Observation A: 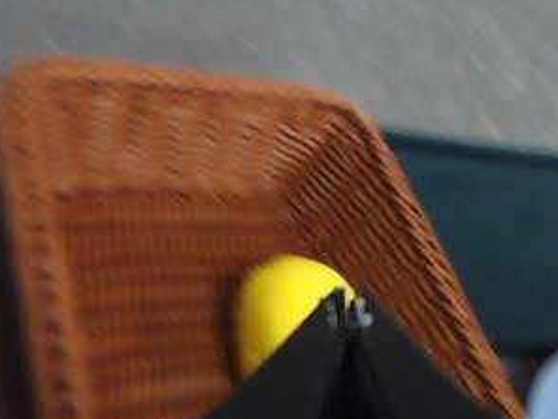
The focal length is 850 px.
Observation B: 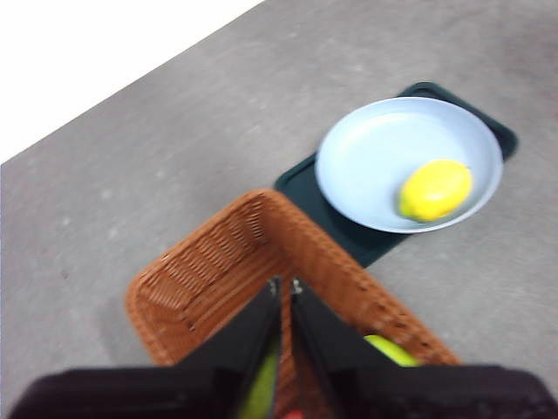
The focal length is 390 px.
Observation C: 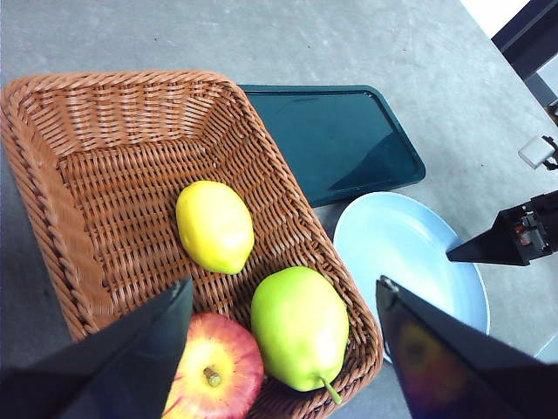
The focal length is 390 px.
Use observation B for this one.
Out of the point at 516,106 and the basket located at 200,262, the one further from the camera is the point at 516,106.
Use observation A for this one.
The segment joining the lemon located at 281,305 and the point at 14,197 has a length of 11.0 cm.
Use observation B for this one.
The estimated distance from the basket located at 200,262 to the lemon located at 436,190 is 26.2 cm.
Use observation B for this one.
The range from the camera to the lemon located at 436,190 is 40.7 cm.
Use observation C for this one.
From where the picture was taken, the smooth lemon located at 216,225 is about 29.0 cm away.
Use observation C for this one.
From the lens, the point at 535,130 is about 79.5 cm away.
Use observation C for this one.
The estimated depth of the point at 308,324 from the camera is 26.0 cm.
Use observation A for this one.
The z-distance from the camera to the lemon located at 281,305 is 35.0 cm.
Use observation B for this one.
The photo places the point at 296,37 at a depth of 67.0 cm.
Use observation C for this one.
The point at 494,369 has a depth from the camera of 6.4 cm.
